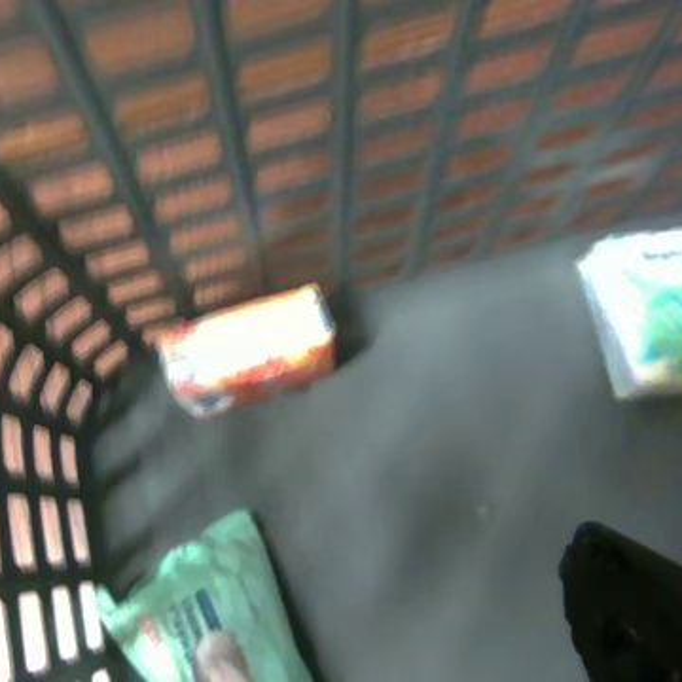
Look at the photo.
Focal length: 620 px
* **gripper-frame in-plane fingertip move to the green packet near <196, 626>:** left by 2.6 centimetres, then down by 13.8 centimetres
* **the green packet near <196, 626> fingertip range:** 17.3 centimetres
